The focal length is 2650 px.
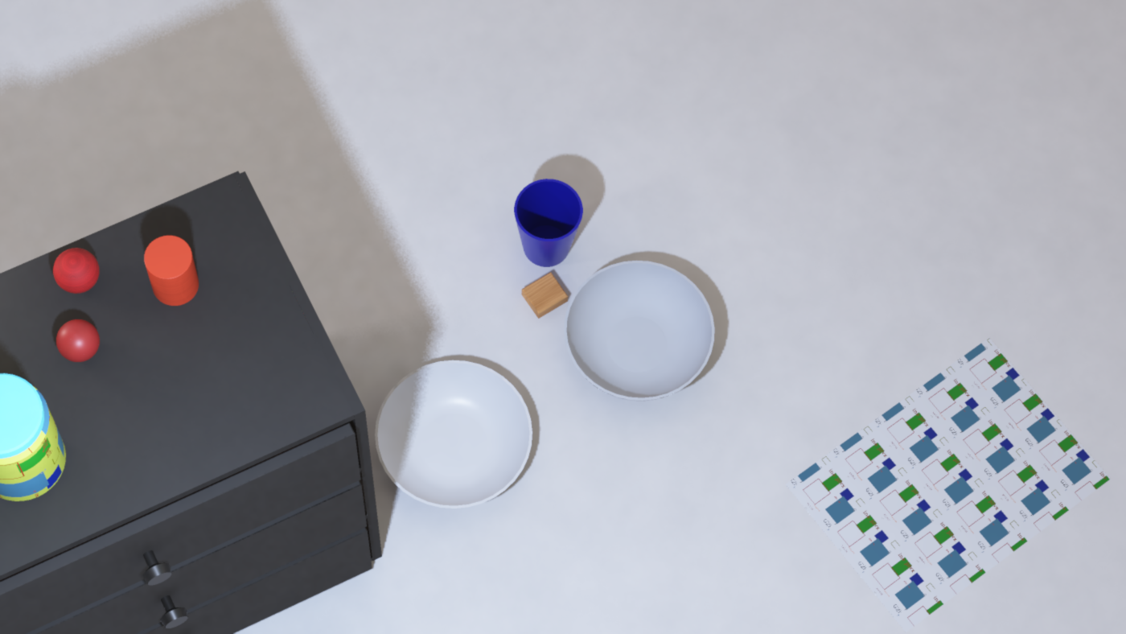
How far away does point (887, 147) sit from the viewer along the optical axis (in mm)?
3101

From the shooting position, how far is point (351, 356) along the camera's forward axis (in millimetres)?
2982

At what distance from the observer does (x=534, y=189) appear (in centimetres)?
297.1

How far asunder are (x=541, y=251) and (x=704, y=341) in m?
0.208

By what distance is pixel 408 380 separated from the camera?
2.933 metres

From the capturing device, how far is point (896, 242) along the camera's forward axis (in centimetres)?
305.5

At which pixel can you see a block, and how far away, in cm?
[544,295], 299.7 cm

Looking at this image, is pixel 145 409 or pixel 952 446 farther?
pixel 952 446

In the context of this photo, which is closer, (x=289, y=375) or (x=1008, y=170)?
(x=289, y=375)

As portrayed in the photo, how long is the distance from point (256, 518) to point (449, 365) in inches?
17.56

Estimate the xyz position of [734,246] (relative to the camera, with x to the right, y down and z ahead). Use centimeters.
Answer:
(19.7, -8.1, 304.7)

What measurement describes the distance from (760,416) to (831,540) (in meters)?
0.162

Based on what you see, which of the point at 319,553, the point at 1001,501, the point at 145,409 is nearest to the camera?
the point at 145,409

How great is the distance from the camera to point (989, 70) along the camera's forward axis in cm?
314.3

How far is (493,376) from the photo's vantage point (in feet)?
9.636

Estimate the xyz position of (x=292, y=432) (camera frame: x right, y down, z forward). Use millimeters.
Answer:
(-251, 107, 2458)

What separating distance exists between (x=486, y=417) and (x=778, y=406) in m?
0.329

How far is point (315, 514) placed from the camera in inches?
103.37

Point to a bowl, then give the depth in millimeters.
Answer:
[454, 434], 2946 millimeters
